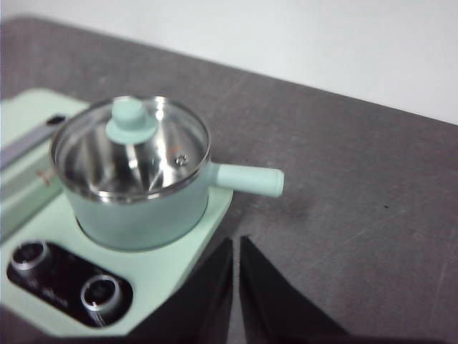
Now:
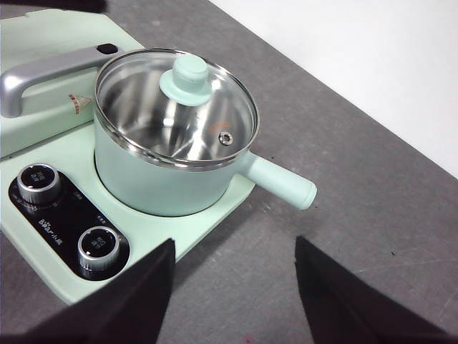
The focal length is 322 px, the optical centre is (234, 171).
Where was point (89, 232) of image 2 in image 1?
[88, 286]
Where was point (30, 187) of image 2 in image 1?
[25, 264]
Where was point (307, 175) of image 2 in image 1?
[283, 164]
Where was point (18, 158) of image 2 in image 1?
[7, 243]
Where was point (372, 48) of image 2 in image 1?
[302, 30]
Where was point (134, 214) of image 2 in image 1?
[128, 255]
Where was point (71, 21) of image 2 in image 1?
[20, 107]
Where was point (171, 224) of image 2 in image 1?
[165, 252]
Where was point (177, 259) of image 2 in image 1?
[181, 282]
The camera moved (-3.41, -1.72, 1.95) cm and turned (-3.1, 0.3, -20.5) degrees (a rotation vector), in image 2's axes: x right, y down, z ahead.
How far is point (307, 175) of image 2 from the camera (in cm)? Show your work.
Same point in image 1: (283, 164)
Lens distortion: small
With the camera's turn undone = (283, 164) rotated by (3.1, -0.3, 20.5) degrees = (284, 164)
Shift in x = 284 − 307 = -23 px
Pixels from centre = 284 − 234 = 50 px
Depth = (focal length × move right − pixels from centre × move ahead) / shift = (322 × (-3.41) − 50 × 1.95) / (-23) = (-1098.02 − 97.5) / (-23) = -1195.52 / (-23) = 52.0 cm
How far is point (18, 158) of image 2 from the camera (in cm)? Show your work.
Same point in image 1: (7, 243)
Lens distortion: small
With the camera's turn undone = (7, 243) rotated by (3.1, -0.3, 20.5) degrees = (-2, 142)
Shift in x = -2 − 18 = -20 px
Pixels from centre = -2 − 234 = -236 px
Depth = (focal length × move right − pixels from centre × move ahead) / shift = (322 × (-3.41) − (-236) × 1.95) / (-20) = (-1098.02 − (-460.2)) / (-20) = -637.82 / (-20) = 31.9 cm
